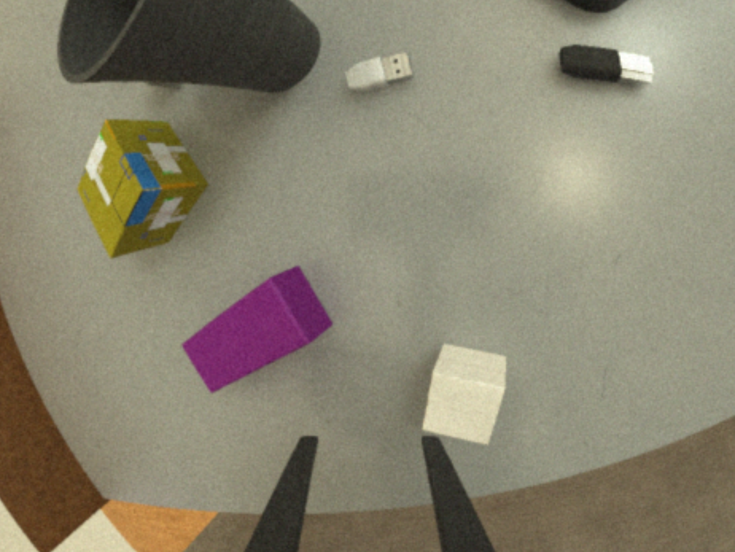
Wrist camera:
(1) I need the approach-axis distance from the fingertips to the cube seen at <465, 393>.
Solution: 0.7 cm.
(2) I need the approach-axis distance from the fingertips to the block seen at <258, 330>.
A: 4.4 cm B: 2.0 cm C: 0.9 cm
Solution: A
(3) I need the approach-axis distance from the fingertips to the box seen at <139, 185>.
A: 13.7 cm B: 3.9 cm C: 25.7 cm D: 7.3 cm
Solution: B
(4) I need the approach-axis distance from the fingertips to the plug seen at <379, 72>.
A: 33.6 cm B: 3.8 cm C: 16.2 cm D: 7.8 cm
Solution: B
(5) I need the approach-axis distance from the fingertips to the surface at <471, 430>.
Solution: 0.6 cm.
